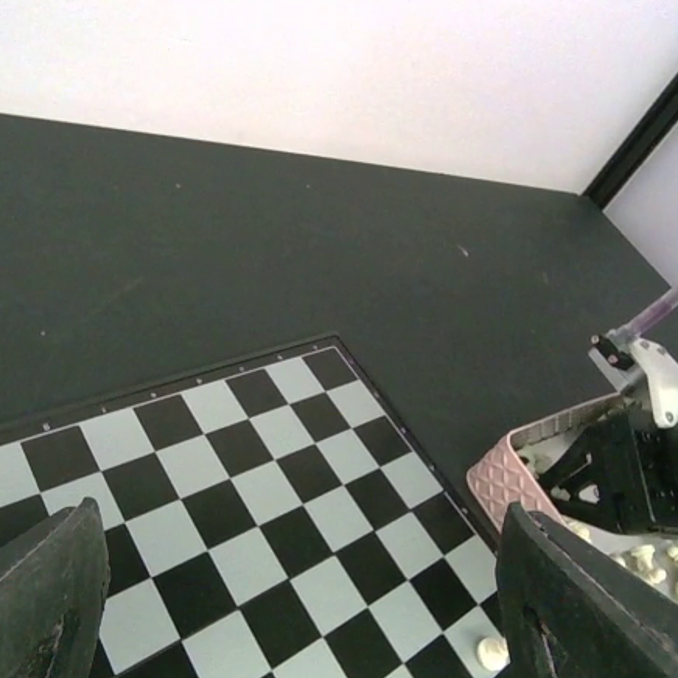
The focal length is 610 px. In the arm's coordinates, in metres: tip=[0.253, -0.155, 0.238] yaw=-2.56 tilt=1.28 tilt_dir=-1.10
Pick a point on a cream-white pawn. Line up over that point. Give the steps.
Cream-white pawn: at (493, 653)
Where the gripper would land: below the picture
Gap right in the picture ≈ 0.184 m
Gap up in the picture ≈ 0.071 m
Picture right, in the arm's axes = (cos(yaw), sin(yaw)) = (cos(-2.56), sin(-2.56)) = (-0.836, -0.549)
Picture up, in the arm's axes = (-sin(yaw), cos(yaw)) = (0.549, -0.836)
Move = gap right × picture right + gap up × picture up = 0.184 × (-0.836, -0.549) + 0.071 × (0.549, -0.836) = (-0.115, -0.160) m
New position = tip + move = (0.253, -0.155) + (-0.115, -0.160) = (0.138, -0.315) m
Distance to move = √((-0.115)² + (-0.160)²) = 0.197 m
Lined up before the move (within 0.02 m)? 0.197 ≥ 0.02, so no
